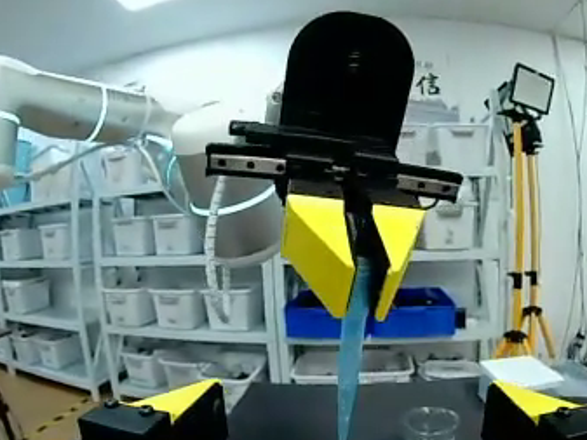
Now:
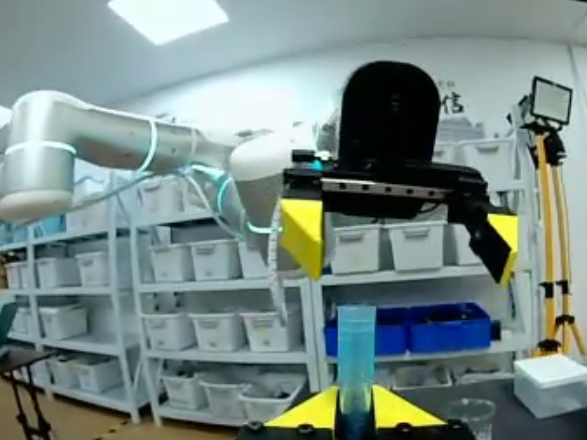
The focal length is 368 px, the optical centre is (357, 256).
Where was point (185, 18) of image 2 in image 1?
out of view
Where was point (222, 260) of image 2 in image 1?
[183, 234]
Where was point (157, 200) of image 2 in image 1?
[121, 171]
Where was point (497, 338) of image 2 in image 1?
[462, 326]
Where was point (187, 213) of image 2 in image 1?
[147, 184]
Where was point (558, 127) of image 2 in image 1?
[536, 116]
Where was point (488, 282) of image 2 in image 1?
[455, 269]
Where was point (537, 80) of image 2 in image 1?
[519, 67]
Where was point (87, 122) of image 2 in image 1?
[34, 89]
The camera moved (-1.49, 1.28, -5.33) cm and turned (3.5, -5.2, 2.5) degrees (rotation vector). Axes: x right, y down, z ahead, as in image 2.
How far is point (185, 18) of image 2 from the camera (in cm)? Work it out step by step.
Match in image 1: out of view, so can't triangulate
Estimated depth ≈ 177.5 cm
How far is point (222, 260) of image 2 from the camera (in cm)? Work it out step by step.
Match in image 1: (183, 234)
Lens distortion: too large to triangulate
Estimated depth ≈ 202.3 cm
